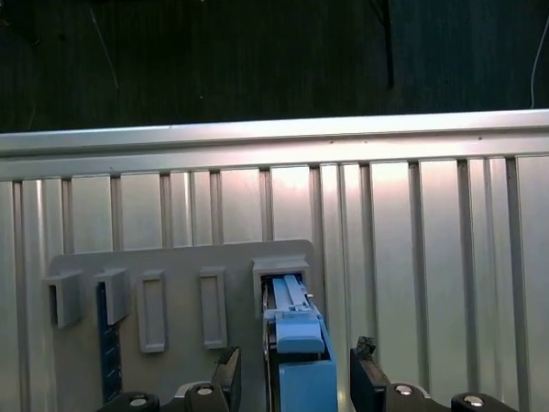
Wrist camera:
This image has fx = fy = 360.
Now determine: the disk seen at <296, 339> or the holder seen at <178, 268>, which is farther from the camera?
the holder
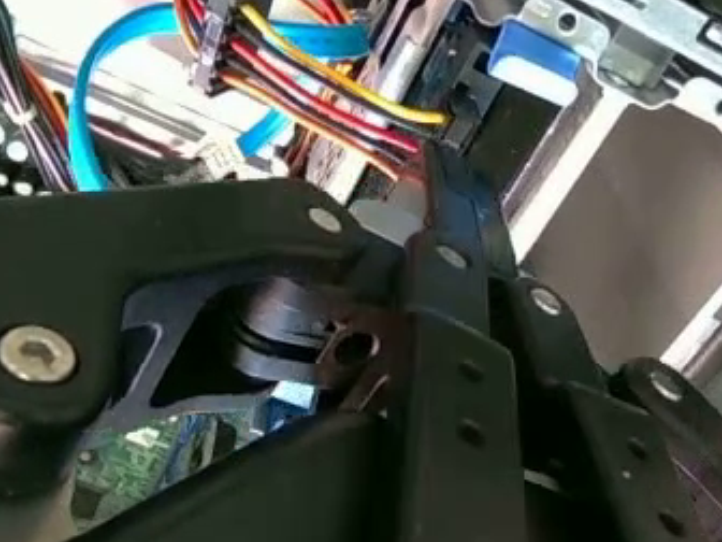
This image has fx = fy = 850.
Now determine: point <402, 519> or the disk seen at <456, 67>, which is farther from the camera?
the disk seen at <456, 67>
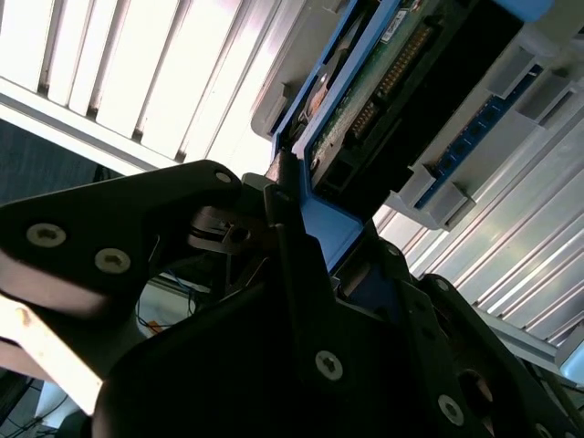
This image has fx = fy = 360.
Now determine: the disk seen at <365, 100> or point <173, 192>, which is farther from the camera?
the disk seen at <365, 100>
